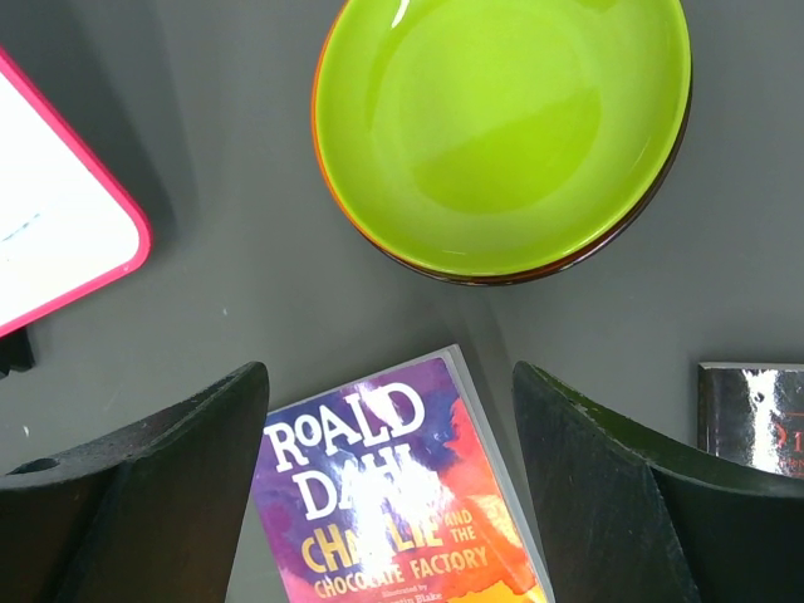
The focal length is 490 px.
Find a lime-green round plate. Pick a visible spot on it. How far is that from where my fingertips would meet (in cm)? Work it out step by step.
Where the fingertips would meet: pixel (389, 372), depth ≈ 14.9 cm
Lime-green round plate: pixel (493, 135), depth ≈ 21.8 cm
Ahead = object depth - fingertip depth = 21.8 - 14.9 = 6.9 cm
Right of the fingertips ≈ 4.4 cm
Down from the fingertips ≈ -9.6 cm
Distance = √(ahead² + right² + down²) = √(6.9² + 4.4² + (-9.6)²) = 12.6 cm
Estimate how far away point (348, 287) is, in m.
0.25
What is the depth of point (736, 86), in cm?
20.2
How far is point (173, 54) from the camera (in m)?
0.28
